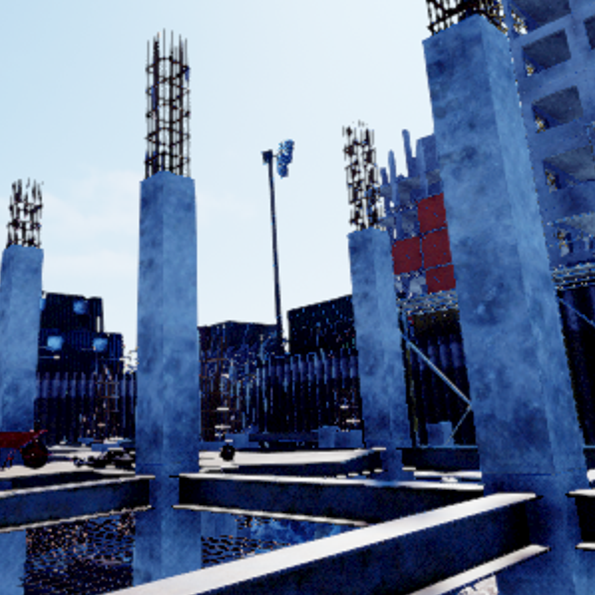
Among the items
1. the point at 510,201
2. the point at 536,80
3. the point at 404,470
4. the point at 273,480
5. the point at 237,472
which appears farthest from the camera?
the point at 536,80

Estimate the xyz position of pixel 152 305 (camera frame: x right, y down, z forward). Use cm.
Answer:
(-204, 7, 888)

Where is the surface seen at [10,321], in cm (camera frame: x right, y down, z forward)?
(-551, 41, 1215)

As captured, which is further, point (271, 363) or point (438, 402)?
point (271, 363)

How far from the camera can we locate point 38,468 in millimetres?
9518

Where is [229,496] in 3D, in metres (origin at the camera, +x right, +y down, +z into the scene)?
(-0.82, 2.30, 7.86)

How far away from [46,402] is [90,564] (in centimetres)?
2183

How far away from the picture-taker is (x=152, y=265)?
29.4 ft

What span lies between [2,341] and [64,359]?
25.4 metres

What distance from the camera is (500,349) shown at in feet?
17.7

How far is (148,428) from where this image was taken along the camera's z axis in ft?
28.4

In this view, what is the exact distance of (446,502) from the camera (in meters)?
5.94

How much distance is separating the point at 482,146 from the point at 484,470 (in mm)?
2731

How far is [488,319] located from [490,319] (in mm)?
17

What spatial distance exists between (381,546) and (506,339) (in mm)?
2223

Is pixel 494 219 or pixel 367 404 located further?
pixel 367 404

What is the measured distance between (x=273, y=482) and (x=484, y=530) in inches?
117

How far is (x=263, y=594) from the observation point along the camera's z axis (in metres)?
3.17

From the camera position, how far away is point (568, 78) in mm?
38695

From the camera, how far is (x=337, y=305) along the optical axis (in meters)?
31.0

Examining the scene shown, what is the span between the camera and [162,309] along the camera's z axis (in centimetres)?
870

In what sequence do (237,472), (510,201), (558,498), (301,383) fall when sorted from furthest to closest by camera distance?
1. (301,383)
2. (237,472)
3. (510,201)
4. (558,498)

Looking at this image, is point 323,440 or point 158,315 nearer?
point 158,315
